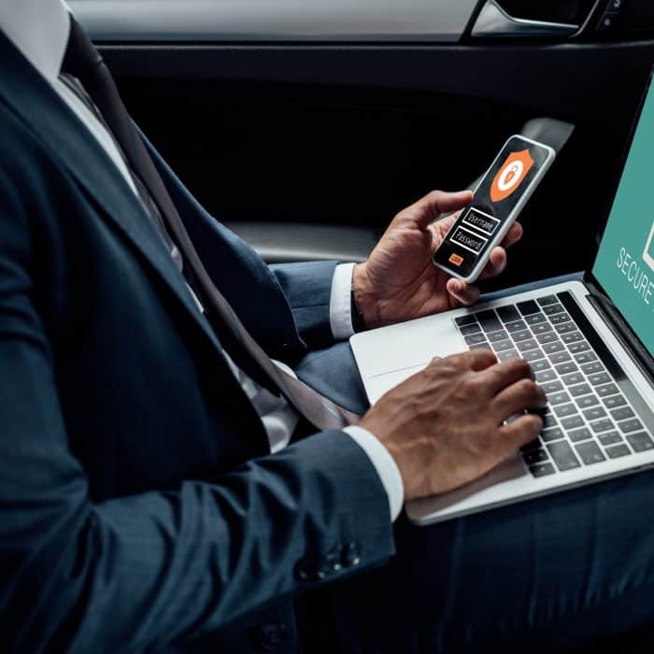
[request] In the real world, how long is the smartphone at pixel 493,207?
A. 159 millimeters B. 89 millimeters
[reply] A
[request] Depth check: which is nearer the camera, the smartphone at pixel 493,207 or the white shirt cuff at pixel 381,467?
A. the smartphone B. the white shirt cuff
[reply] B
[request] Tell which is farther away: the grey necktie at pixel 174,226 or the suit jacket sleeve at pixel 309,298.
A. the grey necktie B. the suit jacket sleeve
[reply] B
